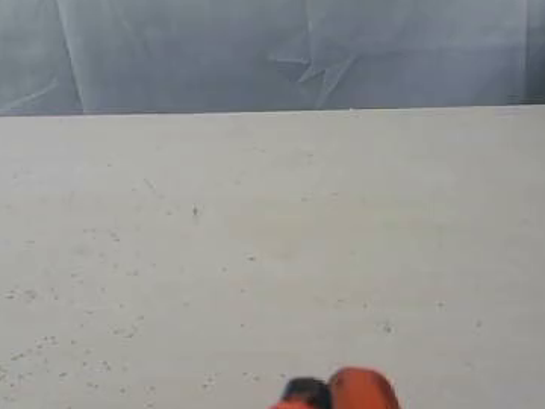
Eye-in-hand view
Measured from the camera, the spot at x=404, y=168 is 0.578 meters away.
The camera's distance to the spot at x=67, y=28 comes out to 0.772 meters.
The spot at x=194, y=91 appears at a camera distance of 0.797 meters.
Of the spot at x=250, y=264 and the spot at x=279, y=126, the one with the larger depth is the spot at x=279, y=126.
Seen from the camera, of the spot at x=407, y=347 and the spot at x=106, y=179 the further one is the spot at x=106, y=179.
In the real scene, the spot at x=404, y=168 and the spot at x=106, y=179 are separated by 0.230 meters, point to point.
